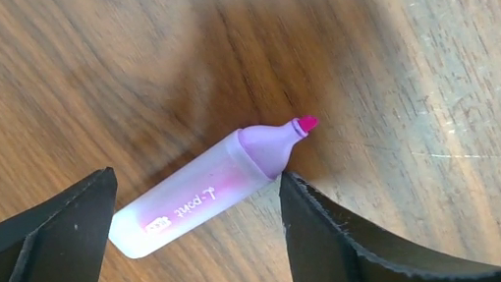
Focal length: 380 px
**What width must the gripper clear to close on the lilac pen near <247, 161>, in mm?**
22mm

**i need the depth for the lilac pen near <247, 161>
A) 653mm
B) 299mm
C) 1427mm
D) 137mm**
D

